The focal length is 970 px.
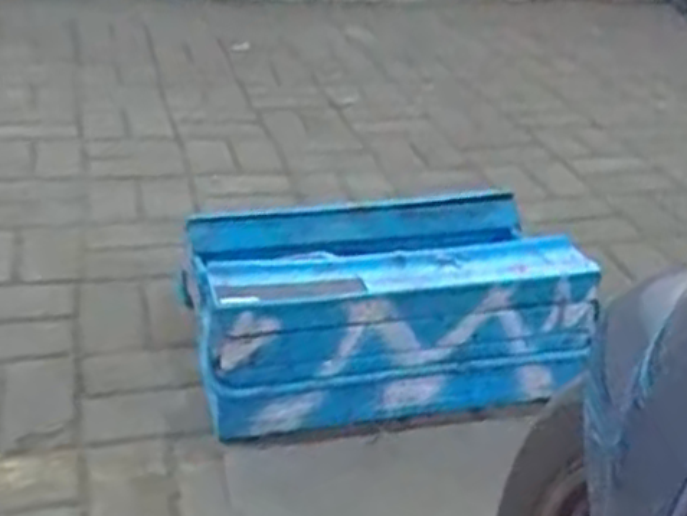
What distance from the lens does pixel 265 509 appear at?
1.202 m

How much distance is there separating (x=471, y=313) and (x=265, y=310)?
0.938 feet

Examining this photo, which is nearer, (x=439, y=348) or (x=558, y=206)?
(x=439, y=348)

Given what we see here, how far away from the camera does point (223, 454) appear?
1283 mm

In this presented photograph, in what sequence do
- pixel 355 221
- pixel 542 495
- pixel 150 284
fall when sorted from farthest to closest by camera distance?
pixel 150 284, pixel 355 221, pixel 542 495

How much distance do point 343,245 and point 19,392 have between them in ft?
1.698

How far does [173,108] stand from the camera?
256.3cm

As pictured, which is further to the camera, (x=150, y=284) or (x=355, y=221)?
(x=150, y=284)

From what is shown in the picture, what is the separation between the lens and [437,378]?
53.15 inches

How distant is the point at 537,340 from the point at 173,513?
553mm

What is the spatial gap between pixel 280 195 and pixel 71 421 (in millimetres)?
826

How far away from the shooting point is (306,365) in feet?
4.228

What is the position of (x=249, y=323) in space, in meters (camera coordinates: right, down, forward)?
(-0.120, 0.084, 1.253)

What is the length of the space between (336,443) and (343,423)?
3.3 centimetres

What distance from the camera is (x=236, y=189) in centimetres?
207.8

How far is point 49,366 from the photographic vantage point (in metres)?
1.481

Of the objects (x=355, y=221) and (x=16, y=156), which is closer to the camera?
(x=355, y=221)

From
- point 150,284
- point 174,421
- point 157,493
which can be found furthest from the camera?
point 150,284

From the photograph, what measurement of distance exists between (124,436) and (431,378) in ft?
1.401

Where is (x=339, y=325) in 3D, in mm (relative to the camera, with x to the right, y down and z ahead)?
(-6, 89, 1282)

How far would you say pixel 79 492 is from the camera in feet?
3.945

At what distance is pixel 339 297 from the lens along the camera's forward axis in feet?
4.159

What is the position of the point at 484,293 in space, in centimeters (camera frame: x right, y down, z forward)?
(19.3, 4.8, 132.2)
